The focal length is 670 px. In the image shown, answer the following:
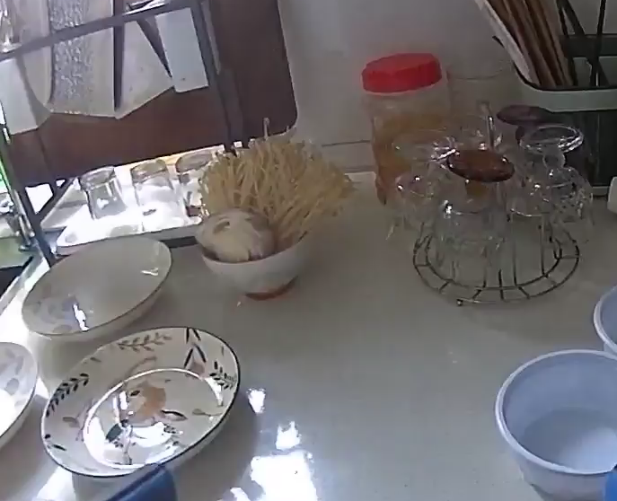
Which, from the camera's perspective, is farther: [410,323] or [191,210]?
[191,210]

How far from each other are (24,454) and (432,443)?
1.193 feet

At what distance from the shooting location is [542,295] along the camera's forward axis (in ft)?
1.945

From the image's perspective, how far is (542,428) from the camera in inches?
17.37

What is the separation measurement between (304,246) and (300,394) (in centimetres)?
15.0

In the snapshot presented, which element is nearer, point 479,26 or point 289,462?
point 289,462

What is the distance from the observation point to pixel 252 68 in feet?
2.476

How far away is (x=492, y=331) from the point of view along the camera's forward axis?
566 mm

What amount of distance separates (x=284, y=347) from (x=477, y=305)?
7.25 inches

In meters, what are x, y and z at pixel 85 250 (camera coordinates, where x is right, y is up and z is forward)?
(-0.268, 0.004, 0.767)

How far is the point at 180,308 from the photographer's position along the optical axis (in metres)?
0.698

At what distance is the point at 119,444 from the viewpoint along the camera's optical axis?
52.1cm

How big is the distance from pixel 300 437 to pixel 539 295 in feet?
0.860

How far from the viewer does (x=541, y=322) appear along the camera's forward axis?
0.565 m

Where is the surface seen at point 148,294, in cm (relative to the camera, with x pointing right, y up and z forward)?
(-17.6, -4.5, 71.3)

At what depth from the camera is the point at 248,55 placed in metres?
0.749

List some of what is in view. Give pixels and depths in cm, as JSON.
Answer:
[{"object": "flower-patterned plate", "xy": [141, 402], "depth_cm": 56.0}, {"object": "white plate", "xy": [96, 287], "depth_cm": 75.5}]

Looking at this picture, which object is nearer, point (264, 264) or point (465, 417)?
point (465, 417)
